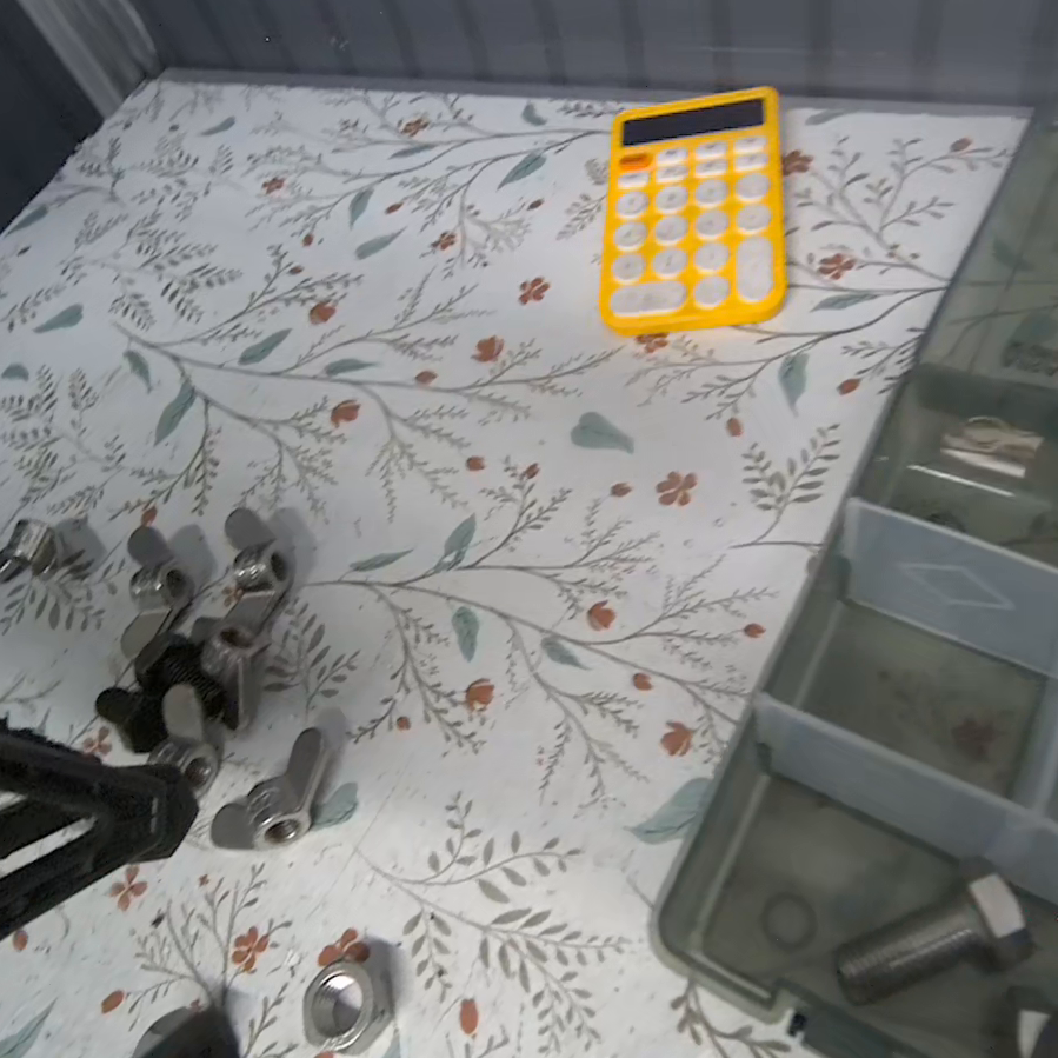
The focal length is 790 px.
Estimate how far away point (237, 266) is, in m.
0.45
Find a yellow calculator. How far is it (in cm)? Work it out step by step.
Pixel: (696, 200)
Edge pixels: (606, 214), (781, 207)
Span in the image = √((781 − 606)² + (214 − 207)²) = 175 px
Physical span ≈ 8.5 cm
Depth = focal length × physical span ÷ span in the image = 790 × 8.5 ÷ 175 = 38.4 cm
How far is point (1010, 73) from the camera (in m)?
0.41
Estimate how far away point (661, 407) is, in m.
0.35
